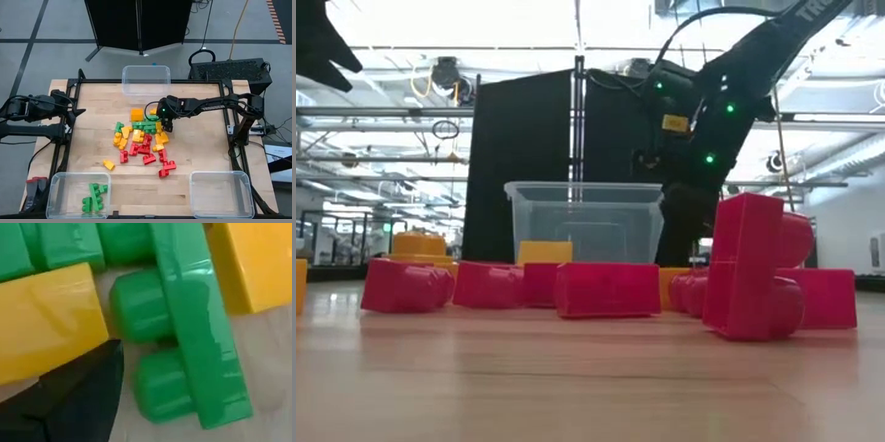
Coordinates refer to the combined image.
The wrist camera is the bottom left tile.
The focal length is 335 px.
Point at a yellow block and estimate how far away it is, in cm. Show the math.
Position in the image: (37, 319)
Edge pixels: (0, 284), (23, 378)
Size in pixels = sqrt((23 - 0)^2 + (378 - 284)^2) = 97 px
Actual size ≈ 3.2 cm
Distance from the camera = focal length * actual size / size in pixels = 335 * 3.2 / 97 = 11.1 cm
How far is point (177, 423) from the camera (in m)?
0.147
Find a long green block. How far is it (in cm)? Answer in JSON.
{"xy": [182, 304], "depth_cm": 11.6}
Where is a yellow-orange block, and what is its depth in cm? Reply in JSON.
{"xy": [264, 252], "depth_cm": 12.7}
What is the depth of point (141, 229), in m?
0.120
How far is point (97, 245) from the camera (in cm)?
11.7
